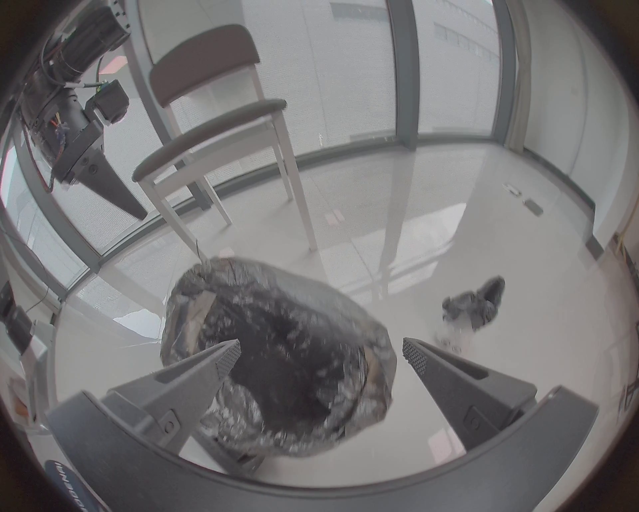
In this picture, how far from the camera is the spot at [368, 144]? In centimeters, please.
approximately 105.1 cm
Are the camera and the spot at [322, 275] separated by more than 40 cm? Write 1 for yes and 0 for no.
1
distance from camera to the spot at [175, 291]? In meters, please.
approximately 0.204 m
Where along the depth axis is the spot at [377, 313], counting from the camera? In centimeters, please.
approximately 42.7 cm
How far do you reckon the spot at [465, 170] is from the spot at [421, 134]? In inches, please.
approximately 20.1 in
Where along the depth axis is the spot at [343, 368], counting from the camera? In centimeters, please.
approximately 15.3 cm
